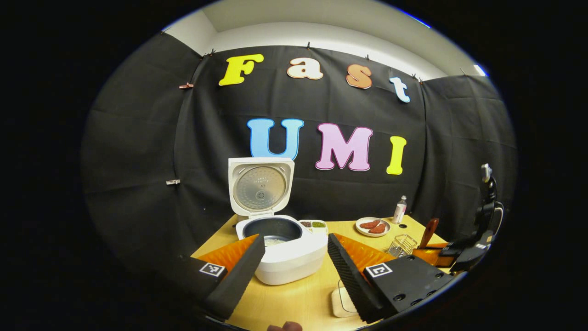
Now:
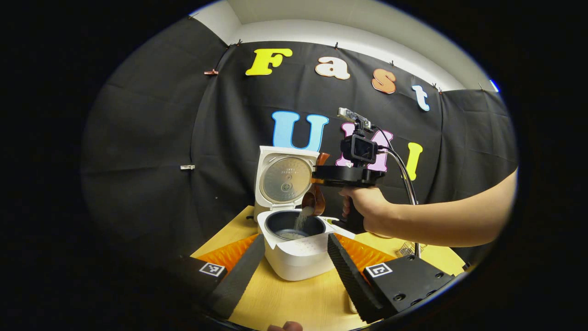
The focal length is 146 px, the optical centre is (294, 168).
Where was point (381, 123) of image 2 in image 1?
[359, 120]
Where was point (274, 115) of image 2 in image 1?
[250, 123]
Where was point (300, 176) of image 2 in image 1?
[273, 184]
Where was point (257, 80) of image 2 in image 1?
[231, 90]
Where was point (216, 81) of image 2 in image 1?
[191, 94]
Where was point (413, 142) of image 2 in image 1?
[395, 136]
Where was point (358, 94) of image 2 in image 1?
[332, 92]
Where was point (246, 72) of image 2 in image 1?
[219, 83]
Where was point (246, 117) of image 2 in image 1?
[223, 128]
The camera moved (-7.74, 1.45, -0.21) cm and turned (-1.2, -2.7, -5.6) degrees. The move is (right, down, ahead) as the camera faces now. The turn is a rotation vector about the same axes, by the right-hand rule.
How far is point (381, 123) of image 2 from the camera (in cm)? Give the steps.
In image 1: (359, 120)
Lens distortion: too large to triangulate
Depth ≈ 74.3 cm
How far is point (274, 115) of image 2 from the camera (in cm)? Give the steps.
In image 1: (250, 123)
Lens distortion: too large to triangulate
Depth ≈ 79.5 cm
